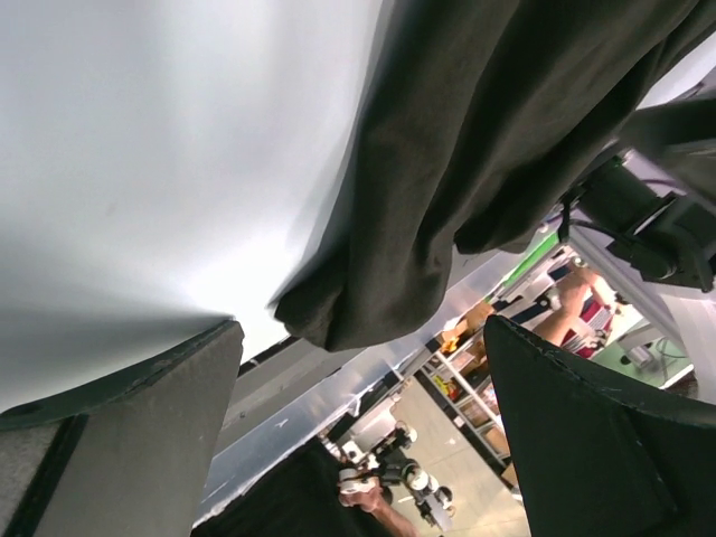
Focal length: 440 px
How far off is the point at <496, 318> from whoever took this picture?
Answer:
Around 139mm.
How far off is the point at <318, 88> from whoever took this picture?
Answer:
Around 88mm.
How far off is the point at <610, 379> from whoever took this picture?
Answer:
Around 89mm.
